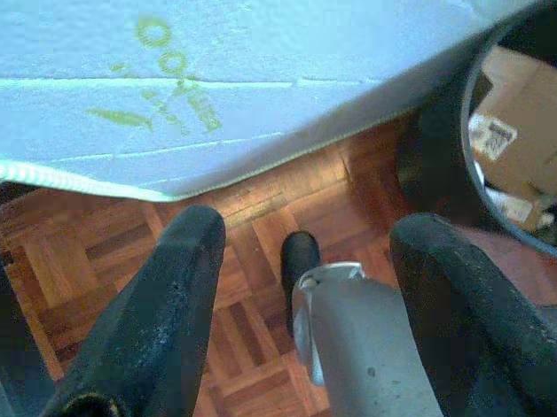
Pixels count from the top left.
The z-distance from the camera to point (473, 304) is 6.5 cm.
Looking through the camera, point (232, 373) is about 65.2 cm away.
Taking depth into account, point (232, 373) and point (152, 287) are 65.7 cm apart.
